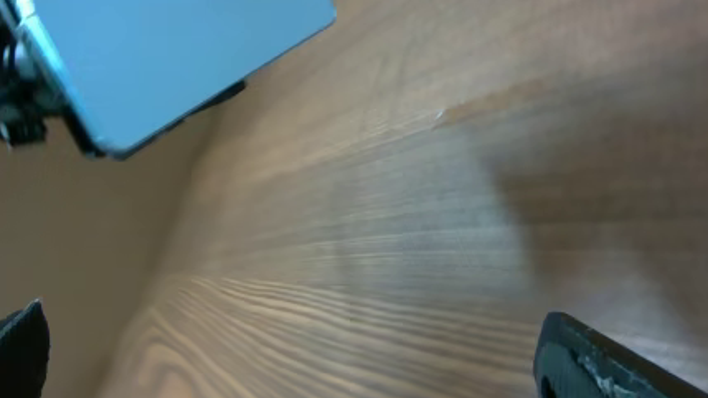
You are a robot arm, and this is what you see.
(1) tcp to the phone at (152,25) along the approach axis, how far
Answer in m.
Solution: approximately 0.142 meters
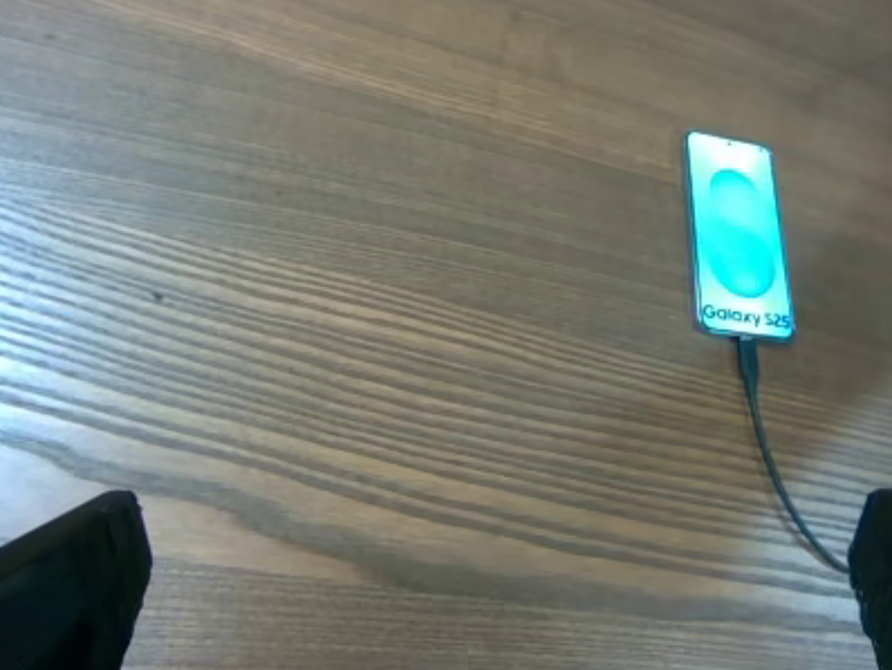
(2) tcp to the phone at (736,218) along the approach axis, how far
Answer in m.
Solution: approximately 0.389 meters
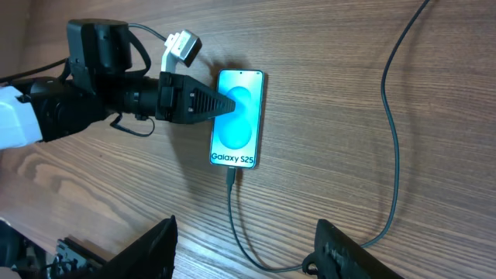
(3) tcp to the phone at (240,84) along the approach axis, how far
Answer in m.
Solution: approximately 0.306 meters
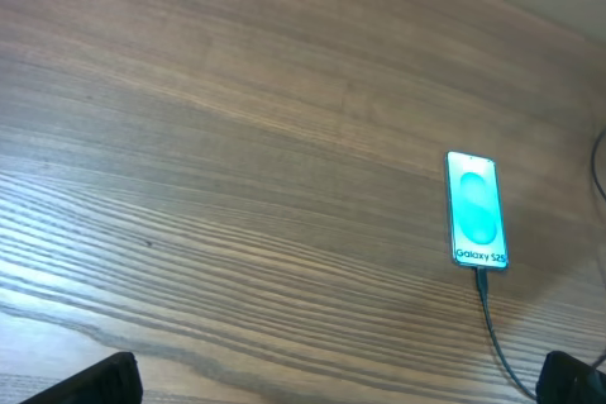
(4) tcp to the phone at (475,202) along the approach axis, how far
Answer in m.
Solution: approximately 0.386 meters
